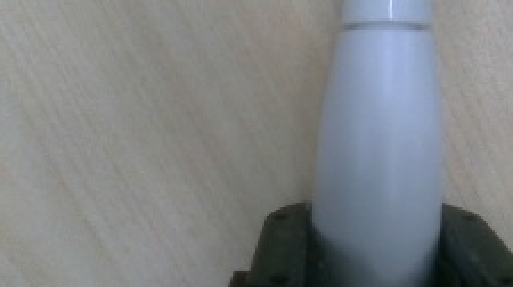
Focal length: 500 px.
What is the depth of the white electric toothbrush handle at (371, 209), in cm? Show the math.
Real size ≈ 2.2 cm
Edge pixels: (312, 206), (440, 213)
Size in the image = √((440 - 312)² + (213 - 206)²) = 128 px
Depth = focal length · real size / size in the image = 500 · 2.2 / 128 = 8.6 cm
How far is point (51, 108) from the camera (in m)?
0.105
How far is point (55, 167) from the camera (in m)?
0.109
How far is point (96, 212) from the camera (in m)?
0.112
